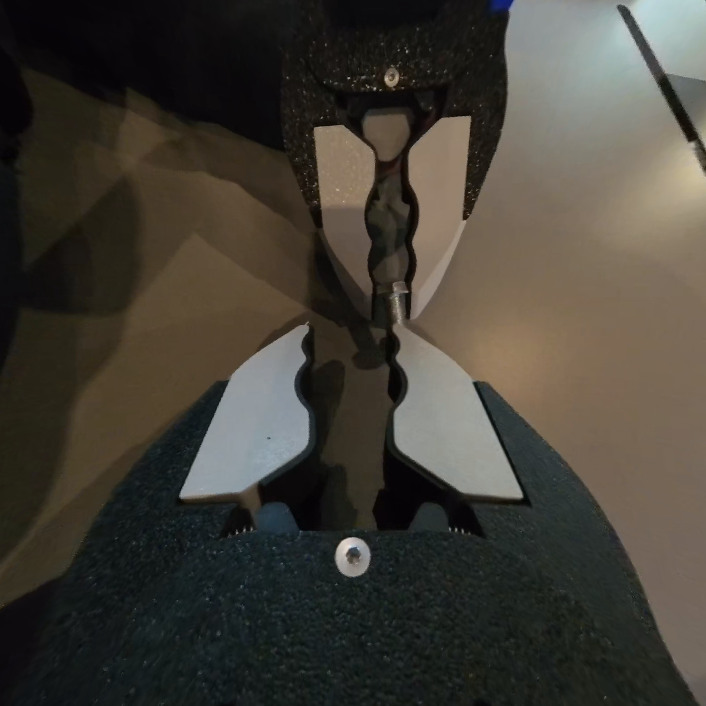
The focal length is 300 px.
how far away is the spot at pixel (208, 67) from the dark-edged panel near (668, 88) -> About 47.3 cm, straight-line.
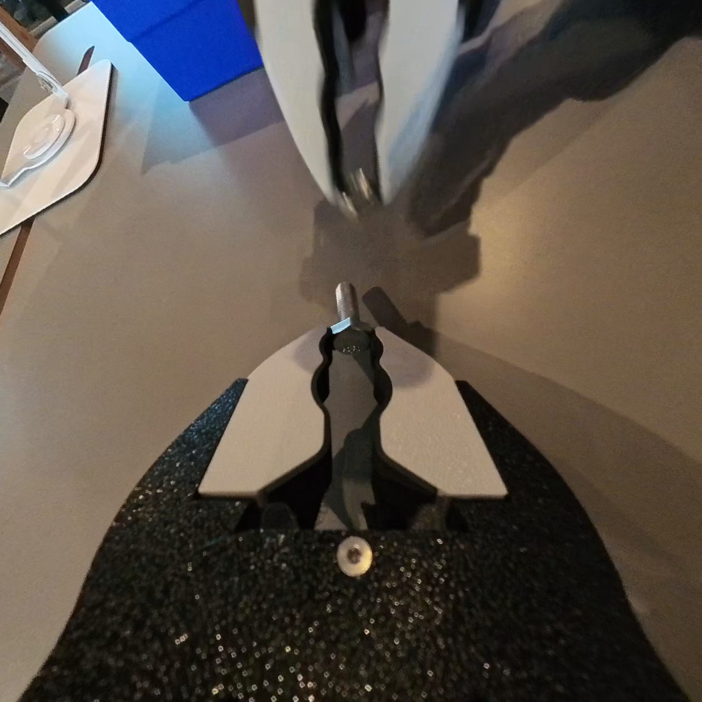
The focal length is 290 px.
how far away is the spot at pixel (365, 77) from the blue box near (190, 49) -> About 15.3 cm, straight-line.
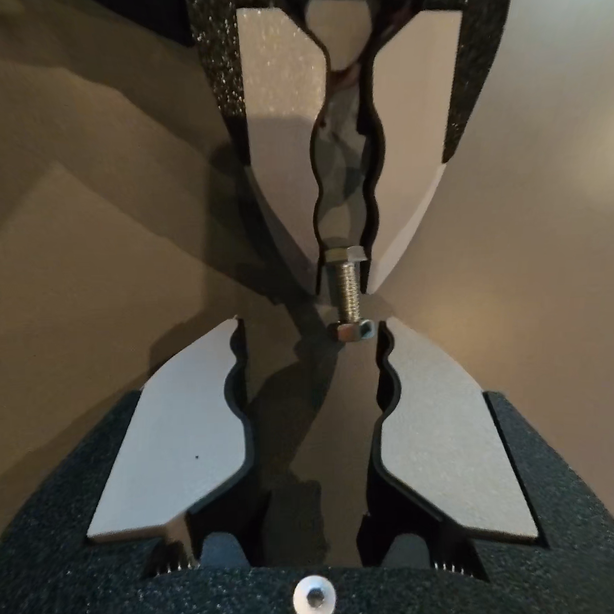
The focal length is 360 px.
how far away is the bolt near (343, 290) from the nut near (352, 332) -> About 1.7 cm, straight-line.
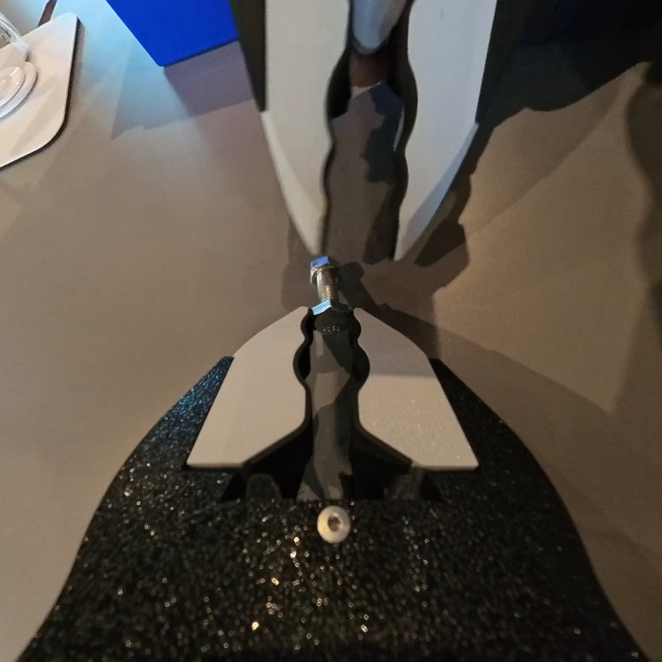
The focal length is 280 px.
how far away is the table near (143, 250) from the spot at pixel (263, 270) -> About 10.0 cm, straight-line.
